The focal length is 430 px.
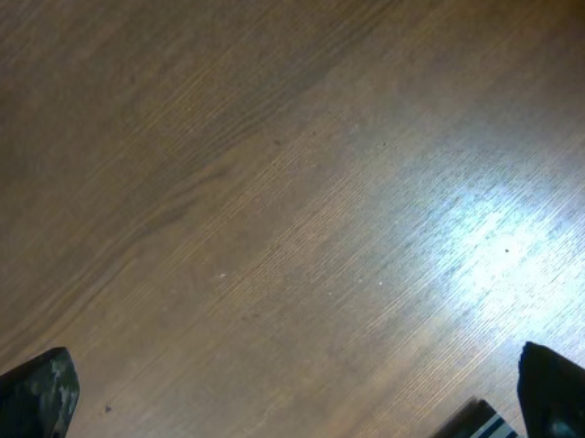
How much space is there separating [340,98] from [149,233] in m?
0.189

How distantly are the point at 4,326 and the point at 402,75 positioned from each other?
38.4 centimetres

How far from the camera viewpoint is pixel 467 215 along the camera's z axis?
0.371 metres

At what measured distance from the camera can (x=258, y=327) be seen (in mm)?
364

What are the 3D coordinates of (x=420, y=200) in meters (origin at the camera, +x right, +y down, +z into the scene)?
(0.109, -0.016, 0.364)

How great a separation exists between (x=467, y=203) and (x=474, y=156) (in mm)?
40

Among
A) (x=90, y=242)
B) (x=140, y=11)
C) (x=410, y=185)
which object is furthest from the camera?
(x=410, y=185)

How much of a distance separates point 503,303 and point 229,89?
1.001 ft

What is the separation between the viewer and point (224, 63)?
32.9cm

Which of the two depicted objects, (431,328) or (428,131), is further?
(431,328)

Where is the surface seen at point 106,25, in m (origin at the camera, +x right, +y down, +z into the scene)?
(-0.140, -0.146, 0.314)

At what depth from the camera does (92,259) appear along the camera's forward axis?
33.9 centimetres

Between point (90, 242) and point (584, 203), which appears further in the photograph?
point (584, 203)

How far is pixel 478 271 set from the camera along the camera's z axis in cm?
38.1

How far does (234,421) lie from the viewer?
0.375 m

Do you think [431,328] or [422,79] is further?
[431,328]

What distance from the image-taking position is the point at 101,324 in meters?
0.347

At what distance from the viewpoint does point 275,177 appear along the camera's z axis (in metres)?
0.347

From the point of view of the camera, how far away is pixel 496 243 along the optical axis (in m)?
0.379

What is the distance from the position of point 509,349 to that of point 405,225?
16.0 cm

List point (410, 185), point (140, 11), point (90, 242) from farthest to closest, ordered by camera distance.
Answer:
point (410, 185)
point (90, 242)
point (140, 11)

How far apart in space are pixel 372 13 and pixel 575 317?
1.084 feet

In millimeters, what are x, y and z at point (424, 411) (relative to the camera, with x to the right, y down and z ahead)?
(123, 178, 396)
